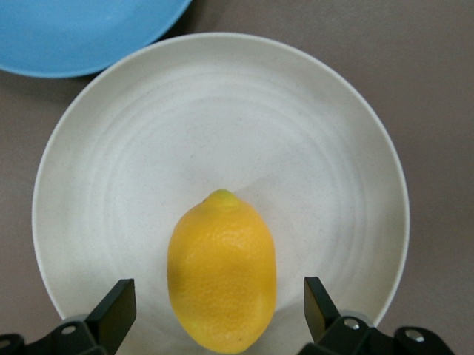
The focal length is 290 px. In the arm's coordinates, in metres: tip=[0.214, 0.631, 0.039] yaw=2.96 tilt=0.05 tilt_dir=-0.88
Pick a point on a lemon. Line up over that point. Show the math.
Lemon: at (221, 271)
Going straight down, the gripper lands at: (220, 282)
Gap right in the picture ~ 0.003 m
Gap up in the picture ~ 0.015 m
Picture right, in the arm's axes = (cos(yaw), sin(yaw)) = (cos(2.96), sin(2.96)) = (-0.984, 0.181)
Picture up, in the arm's axes = (-sin(yaw), cos(yaw)) = (-0.181, -0.984)
Move = gap right * picture right + gap up * picture up = 0.003 * (-0.984, 0.181) + 0.015 * (-0.181, -0.984) = (-0.006, -0.014) m
Goal = tip + move = (0.214, 0.631) + (-0.006, -0.014) = (0.208, 0.617) m
Length of the move = sqrt((-0.006)**2 + (-0.014)**2) = 0.015 m
Lined up already (within 0.02 m)? 0.015 < 0.02, so yes
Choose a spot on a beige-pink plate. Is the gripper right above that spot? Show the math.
Beige-pink plate: at (311, 140)
Going straight down, the gripper lands at: (220, 282)
Gap right in the picture ~ 0.056 m
Gap up in the picture ~ 0.081 m
Picture right, in the arm's axes = (cos(yaw), sin(yaw)) = (cos(2.96), sin(2.96)) = (-0.984, 0.181)
Picture up, in the arm's axes = (-sin(yaw), cos(yaw)) = (-0.181, -0.984)
Move = gap right * picture right + gap up * picture up = 0.056 * (-0.984, 0.181) + 0.081 * (-0.181, -0.984) = (-0.070, -0.070) m
Goal = tip + move = (0.214, 0.631) + (-0.070, -0.070) = (0.144, 0.561) m
Length of the move = sqrt((-0.070)**2 + (-0.070)**2) = 0.099 m
Lined up (within 0.02 m)? 0.099 >= 0.02, so no
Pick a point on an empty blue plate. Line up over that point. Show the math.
Empty blue plate: at (67, 30)
Going straight down, the gripper lands at: (220, 282)
Gap right in the picture ~ -0.095 m
Gap up in the picture ~ 0.153 m
Picture right, in the arm's axes = (cos(yaw), sin(yaw)) = (cos(2.96), sin(2.96)) = (-0.984, 0.181)
Picture up, in the arm's axes = (-sin(yaw), cos(yaw)) = (-0.181, -0.984)
Move = gap right * picture right + gap up * picture up = -0.095 * (-0.984, 0.181) + 0.153 * (-0.181, -0.984) = (0.066, -0.168) m
Goal = tip + move = (0.214, 0.631) + (0.066, -0.168) = (0.280, 0.463) m
Length of the move = sqrt(0.066**2 + (-0.168)**2) = 0.180 m
Lined up already (within 0.02 m)? 0.180 >= 0.02, so no
